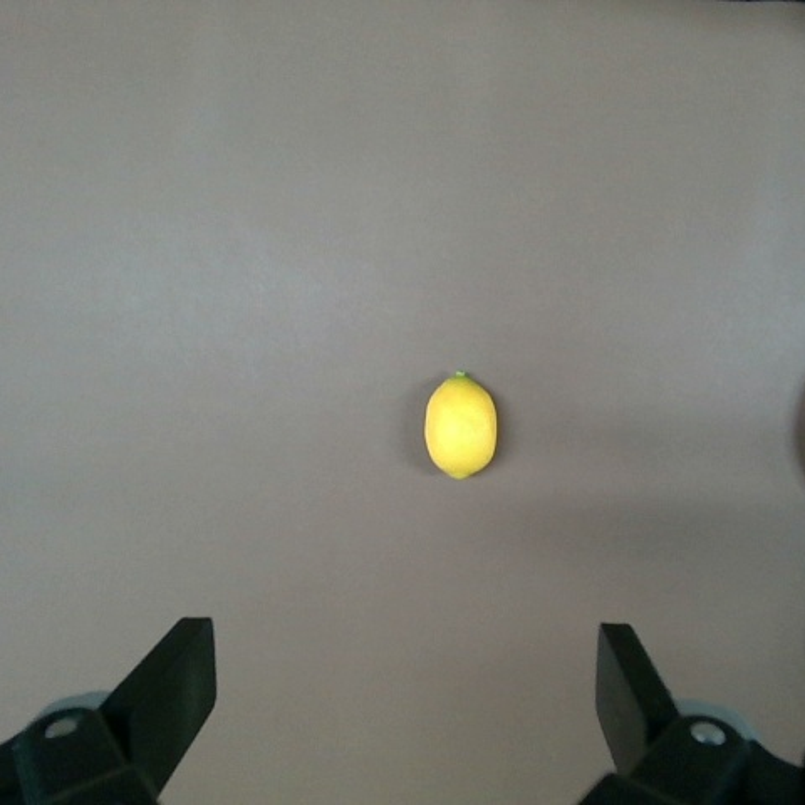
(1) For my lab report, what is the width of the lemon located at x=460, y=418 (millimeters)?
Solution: 60
